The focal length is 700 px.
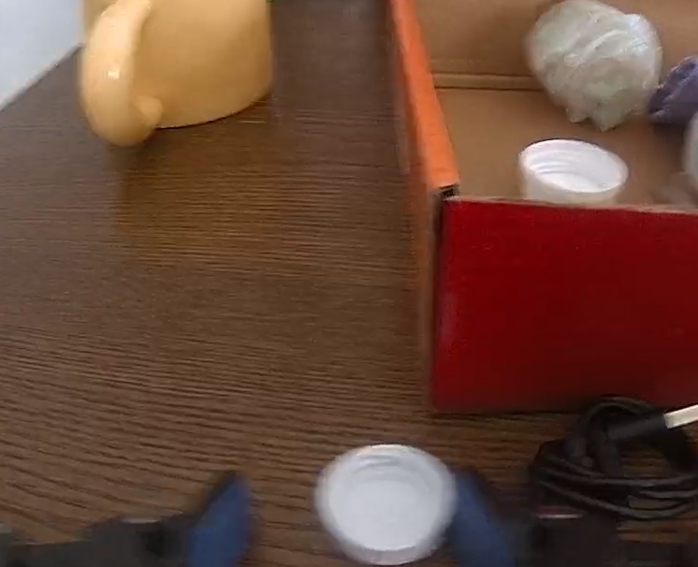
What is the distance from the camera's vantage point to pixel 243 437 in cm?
18.6

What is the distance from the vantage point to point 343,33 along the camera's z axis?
1.424 ft

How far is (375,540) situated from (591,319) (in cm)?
7.3

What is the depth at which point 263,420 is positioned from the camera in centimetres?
19.0

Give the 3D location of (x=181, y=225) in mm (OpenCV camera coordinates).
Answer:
(-65, -23, 266)

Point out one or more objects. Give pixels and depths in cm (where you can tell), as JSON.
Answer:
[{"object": "coiled black USB cable", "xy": [618, 466]}, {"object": "white bottle cap", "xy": [571, 171], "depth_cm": 25.9}, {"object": "red cardboard box", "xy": [682, 298], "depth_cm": 15.6}, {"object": "wooden bench", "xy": [28, 298], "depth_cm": 23.4}]

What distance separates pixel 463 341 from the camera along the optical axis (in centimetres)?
16.8

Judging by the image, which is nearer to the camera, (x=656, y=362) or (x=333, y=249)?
(x=656, y=362)

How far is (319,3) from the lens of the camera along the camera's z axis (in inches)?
19.49

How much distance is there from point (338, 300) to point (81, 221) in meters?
0.119

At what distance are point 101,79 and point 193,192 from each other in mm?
62

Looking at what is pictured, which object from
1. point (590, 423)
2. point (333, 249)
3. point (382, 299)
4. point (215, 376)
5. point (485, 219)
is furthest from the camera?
point (333, 249)

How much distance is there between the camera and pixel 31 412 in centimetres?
19.3

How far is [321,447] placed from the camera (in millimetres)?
183

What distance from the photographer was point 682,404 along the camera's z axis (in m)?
0.185

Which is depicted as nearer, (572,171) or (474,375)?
(474,375)

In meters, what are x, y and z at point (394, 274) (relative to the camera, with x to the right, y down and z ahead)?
(0.016, -0.003, 0.239)

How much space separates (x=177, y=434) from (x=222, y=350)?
34mm
